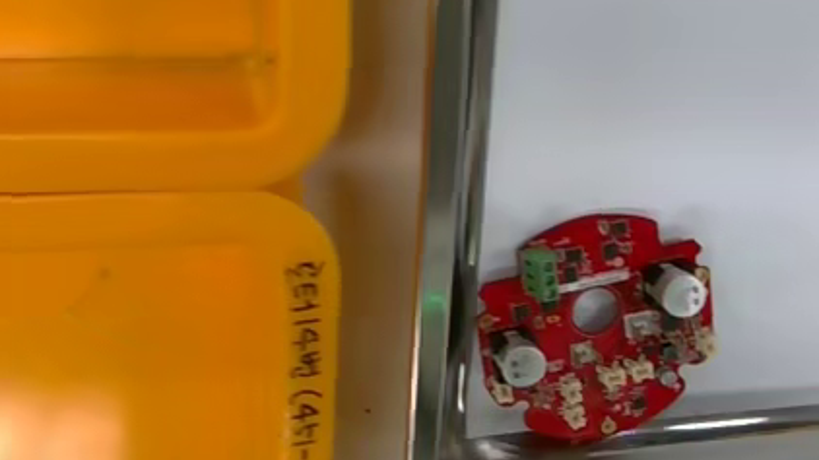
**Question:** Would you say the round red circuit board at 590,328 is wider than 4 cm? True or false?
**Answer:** true

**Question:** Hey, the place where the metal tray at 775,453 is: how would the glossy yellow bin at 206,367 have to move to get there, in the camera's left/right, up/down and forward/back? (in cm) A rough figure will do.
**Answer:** 23 right, then 4 down, then 3 forward

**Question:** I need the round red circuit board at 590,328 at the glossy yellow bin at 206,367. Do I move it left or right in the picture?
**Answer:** left

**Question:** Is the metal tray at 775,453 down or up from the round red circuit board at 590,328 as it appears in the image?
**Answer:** down

